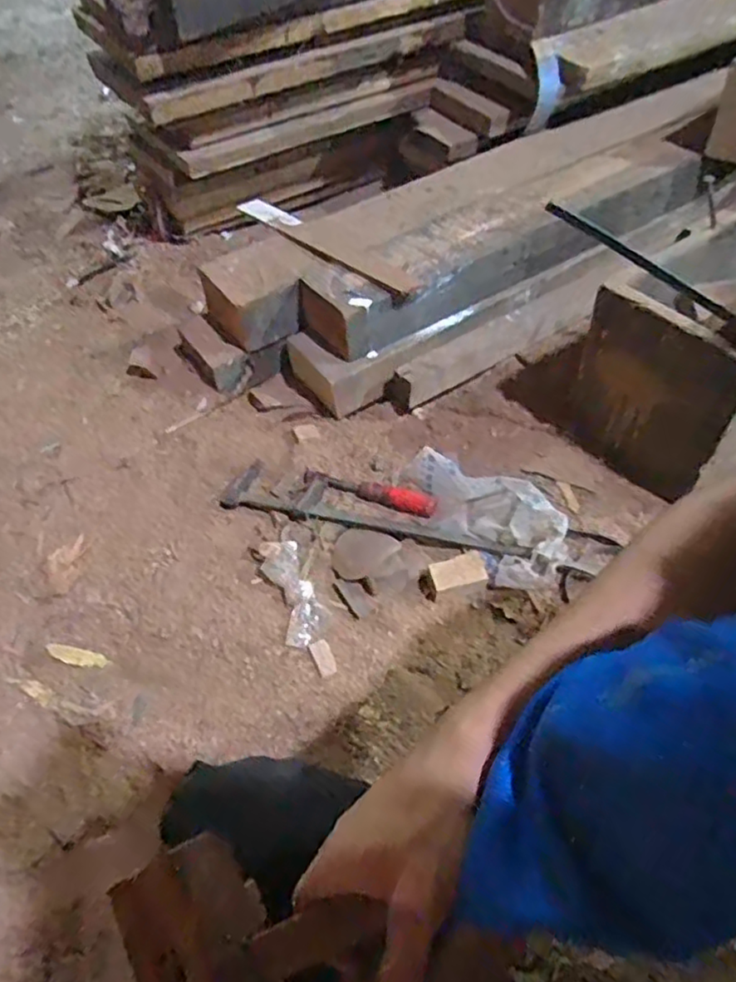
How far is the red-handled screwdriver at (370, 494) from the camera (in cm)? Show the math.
Edge pixels: (306, 471), (436, 508)
True size across the line of sight ≈ 16.4 cm
Size in the image = √((436 − 306)² + (508 − 471)²) = 135 px
Focal length ≈ 640 px
Depth = focal length × true size / size in the image = 640 × 16.4 / 135 = 77.7 cm
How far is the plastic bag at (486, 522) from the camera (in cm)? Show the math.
Edge pixels: (415, 456), (553, 578)
True size across the line of sight ≈ 20.6 cm
Size in the image = √((553 − 415)² + (578 − 456)²) = 184 px
Depth = focal length × true size / size in the image = 640 × 20.6 / 184 = 71.7 cm
